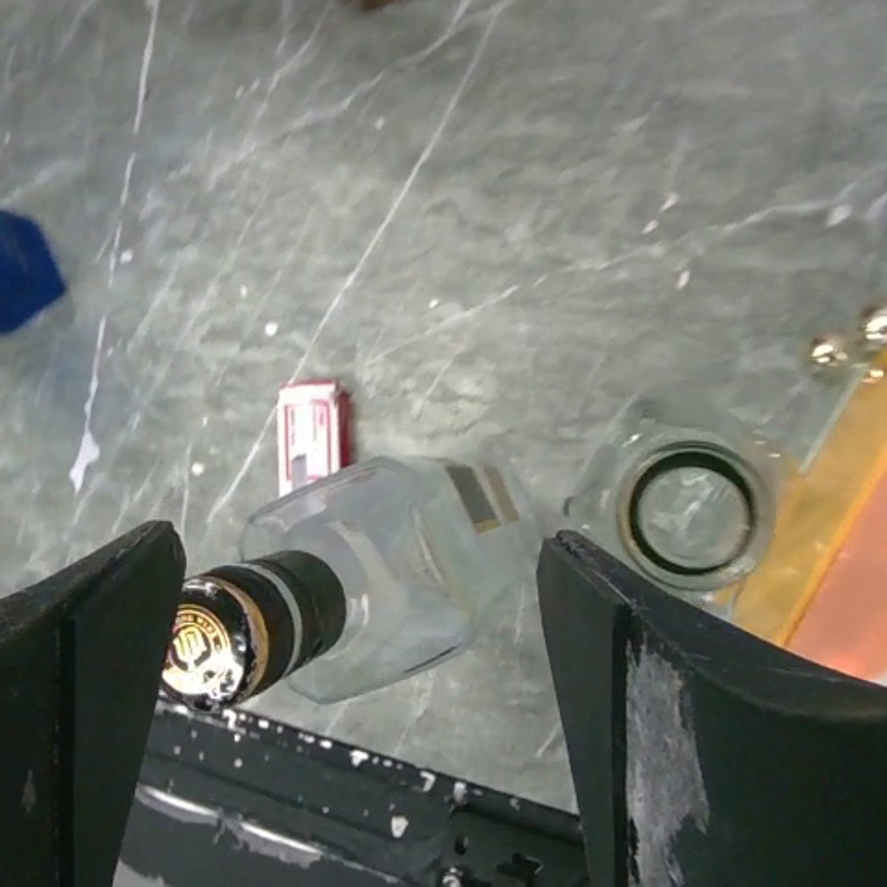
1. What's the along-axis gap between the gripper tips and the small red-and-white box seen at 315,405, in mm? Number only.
218
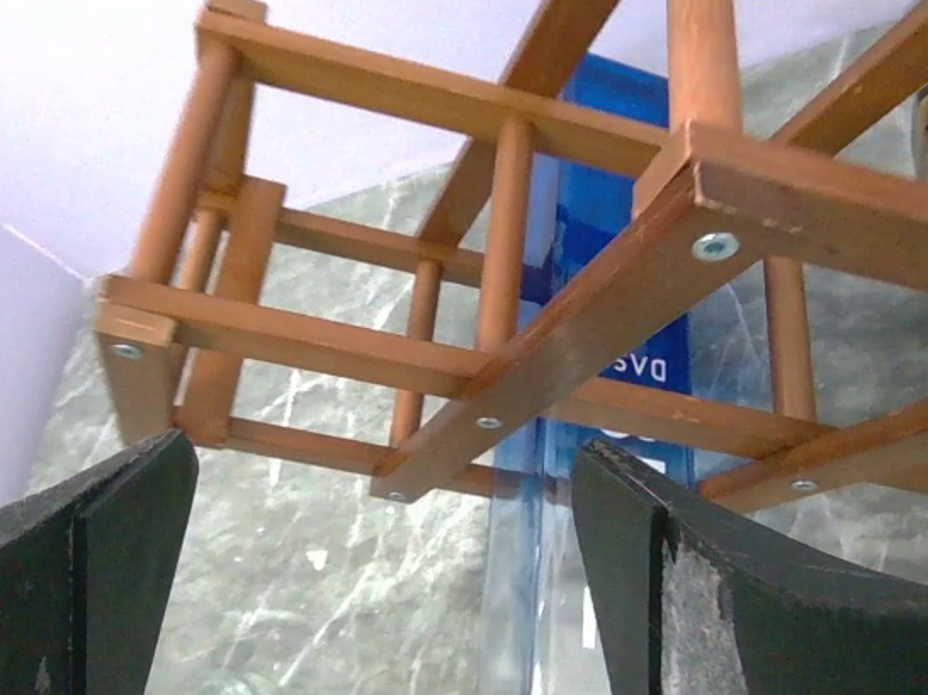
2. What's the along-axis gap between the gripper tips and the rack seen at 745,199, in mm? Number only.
13
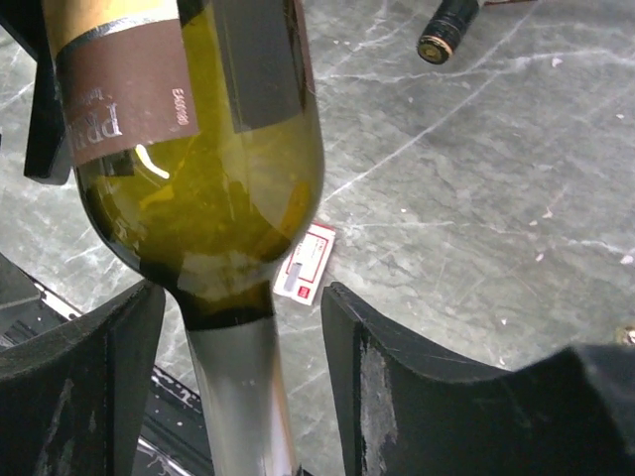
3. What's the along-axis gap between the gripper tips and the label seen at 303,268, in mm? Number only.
149
